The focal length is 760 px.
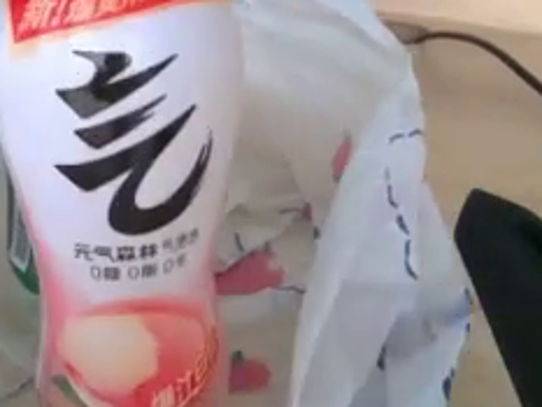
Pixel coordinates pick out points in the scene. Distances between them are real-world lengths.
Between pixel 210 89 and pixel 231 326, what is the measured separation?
0.166 meters

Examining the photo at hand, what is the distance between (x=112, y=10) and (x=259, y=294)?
20.1cm

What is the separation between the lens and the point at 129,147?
0.168 meters

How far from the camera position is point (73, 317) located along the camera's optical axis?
0.665 ft

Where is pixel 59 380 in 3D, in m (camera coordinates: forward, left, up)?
(0.223, 0.065, -0.054)

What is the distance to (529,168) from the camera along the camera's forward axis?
0.448 meters

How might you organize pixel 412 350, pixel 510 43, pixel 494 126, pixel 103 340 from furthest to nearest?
pixel 510 43
pixel 494 126
pixel 412 350
pixel 103 340

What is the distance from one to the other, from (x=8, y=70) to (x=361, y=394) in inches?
5.86

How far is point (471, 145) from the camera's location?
466 millimetres

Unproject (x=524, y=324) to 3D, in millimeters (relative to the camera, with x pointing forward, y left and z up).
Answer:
(114, -34, -17)

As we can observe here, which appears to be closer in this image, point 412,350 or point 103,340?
point 103,340

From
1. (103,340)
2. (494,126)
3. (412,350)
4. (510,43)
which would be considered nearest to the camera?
(103,340)

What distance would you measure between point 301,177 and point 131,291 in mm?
193

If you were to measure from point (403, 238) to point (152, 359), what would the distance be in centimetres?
10.0

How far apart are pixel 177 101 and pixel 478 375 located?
7.73 inches

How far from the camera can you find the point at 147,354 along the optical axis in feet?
0.689

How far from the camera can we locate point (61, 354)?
0.214 meters

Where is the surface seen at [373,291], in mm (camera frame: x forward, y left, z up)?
(252, -31, -28)

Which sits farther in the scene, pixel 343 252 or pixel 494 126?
pixel 494 126

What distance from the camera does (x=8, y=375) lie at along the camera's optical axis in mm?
286

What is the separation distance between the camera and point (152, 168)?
0.174 m

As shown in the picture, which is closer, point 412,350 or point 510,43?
point 412,350

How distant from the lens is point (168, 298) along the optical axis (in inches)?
8.02
